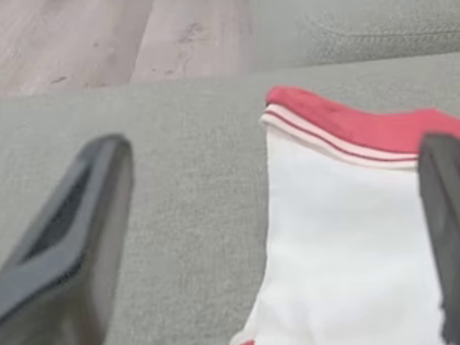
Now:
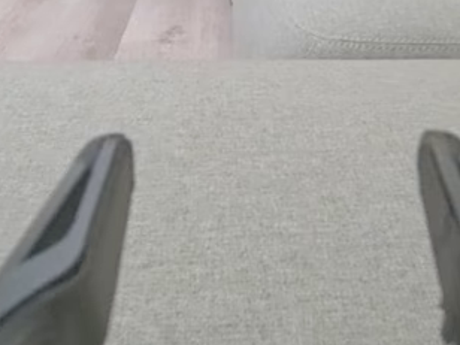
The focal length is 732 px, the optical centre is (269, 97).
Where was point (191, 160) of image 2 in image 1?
[204, 204]
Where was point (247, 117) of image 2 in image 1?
[262, 145]
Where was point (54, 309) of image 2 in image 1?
on the gripper
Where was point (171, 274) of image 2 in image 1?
out of view
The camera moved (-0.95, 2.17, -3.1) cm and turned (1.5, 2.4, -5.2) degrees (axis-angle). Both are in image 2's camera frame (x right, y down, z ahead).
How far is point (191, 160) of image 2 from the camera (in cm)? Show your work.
Match in image 1: (204, 204)
Lens distortion: small
With the camera's turn undone = (204, 204) rotated by (-1.5, -2.4, 5.2) degrees = (162, 216)
Shift in y = 216 - 160 = 56 px
Pixels from centre = 216 - 97 = 119 px
Depth = (focal length * move down - pixels from centre * move ahead) / shift = (732 * 2.17 - 119 * (-3.1)) / 56 = (1588.44 - (-368.9)) / 56 = 1957.34 / 56 = 35.0 cm
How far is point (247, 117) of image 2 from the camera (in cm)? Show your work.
Match in image 1: (262, 145)
Lens distortion: small
With the camera's turn undone = (262, 145) rotated by (-1.5, -2.4, 5.2) degrees = (226, 162)
Shift in y = 162 - 117 = 45 px
Pixels from centre = 162 - 97 = 65 px
Depth = (focal length * move down - pixels from centre * move ahead) / shift = (732 * 2.17 - 65 * (-3.1)) / 45 = (1588.44 - (-201.5)) / 45 = 1789.94 / 45 = 39.8 cm
